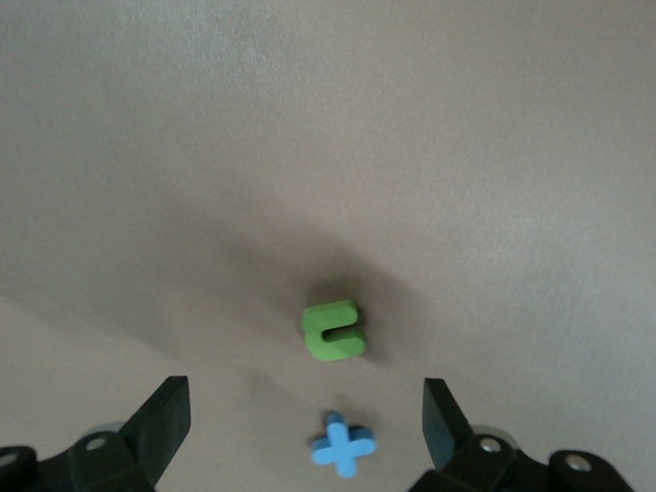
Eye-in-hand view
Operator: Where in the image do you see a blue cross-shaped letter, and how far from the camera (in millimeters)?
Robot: <343, 446>, 181 millimetres
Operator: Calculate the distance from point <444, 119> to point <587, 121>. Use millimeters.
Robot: 55
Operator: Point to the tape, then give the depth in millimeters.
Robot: No tape in this image
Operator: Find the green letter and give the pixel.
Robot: <317, 336>
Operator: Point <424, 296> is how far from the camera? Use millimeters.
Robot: 171
